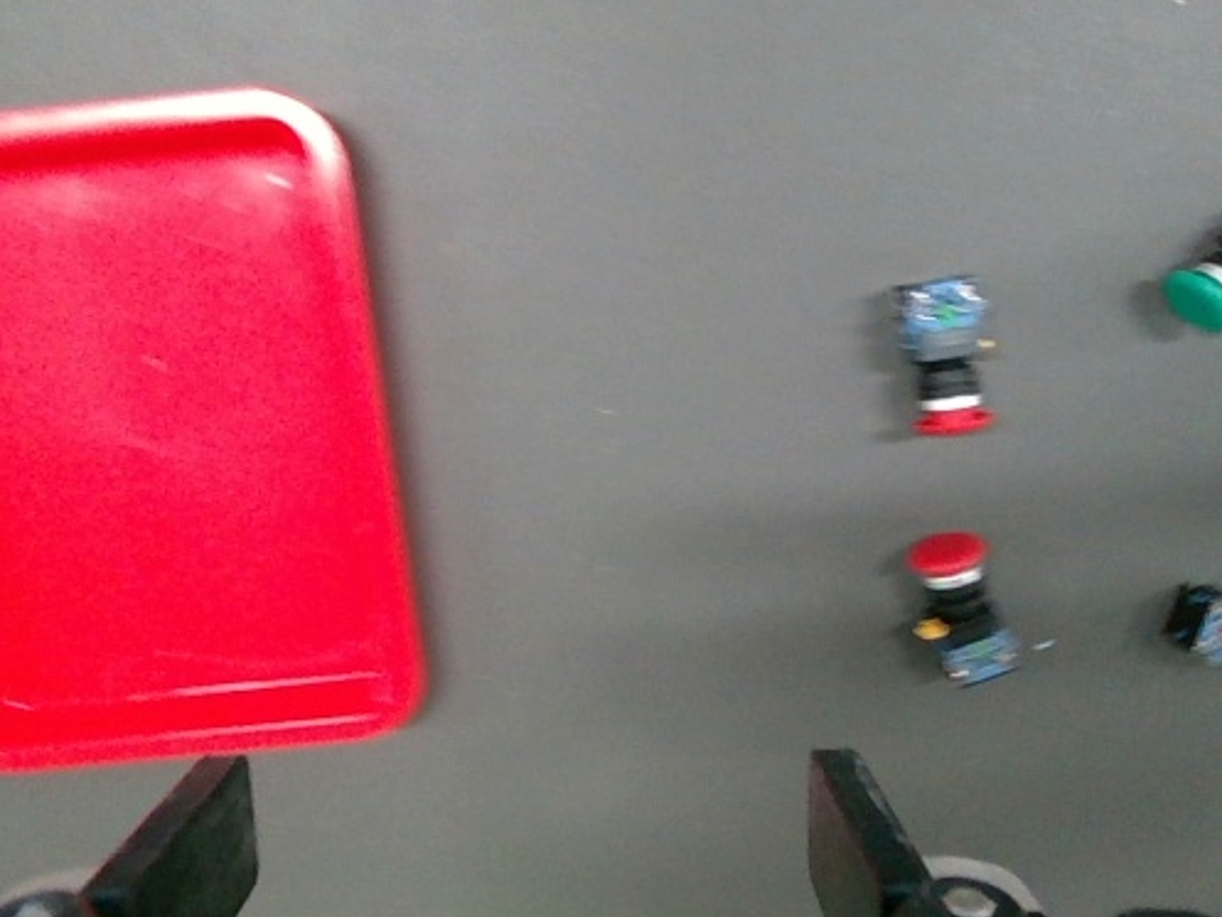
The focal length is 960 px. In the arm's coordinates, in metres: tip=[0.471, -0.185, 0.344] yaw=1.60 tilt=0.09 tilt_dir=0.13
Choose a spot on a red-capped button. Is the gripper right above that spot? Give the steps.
Red-capped button: at (950, 554)
Where the gripper would land: (570, 457)
Gap right in the picture: about 0.200 m
Gap up in the picture: about -0.055 m
Picture right, in the arm's axes = (cos(yaw), sin(yaw)) = (cos(1.60), sin(1.60)) = (-0.029, 1.000)
Picture up, in the arm's axes = (-sin(yaw), cos(yaw)) = (-1.000, -0.029)
Move = gap right * picture right + gap up * picture up = 0.200 * (-0.029, 1.000) + (-0.055) * (-1.000, -0.029) = (0.049, 0.202) m
Target = tip + move = (0.471, -0.185) + (0.049, 0.202) = (0.520, 0.017) m
Length of the move = sqrt(0.049^2 + 0.202^2) = 0.208 m
Lined up (within 0.02 m)? 0.208 >= 0.02, so no
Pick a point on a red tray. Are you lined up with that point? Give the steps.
Red tray: at (92, 310)
Where the gripper would land: (570, 457)
Gap right in the picture: about -0.244 m
Gap up in the picture: about 0.084 m
Picture right, in the arm's axes = (cos(yaw), sin(yaw)) = (cos(1.60), sin(1.60)) = (-0.029, 1.000)
Picture up, in the arm's axes = (-sin(yaw), cos(yaw)) = (-1.000, -0.029)
Move = gap right * picture right + gap up * picture up = -0.244 * (-0.029, 1.000) + 0.084 * (-1.000, -0.029) = (-0.077, -0.246) m
Target = tip + move = (0.471, -0.185) + (-0.077, -0.246) = (0.394, -0.431) m
Length of the move = sqrt((-0.077)^2 + (-0.246)^2) = 0.258 m
Lined up (within 0.02 m)? 0.258 >= 0.02, so no
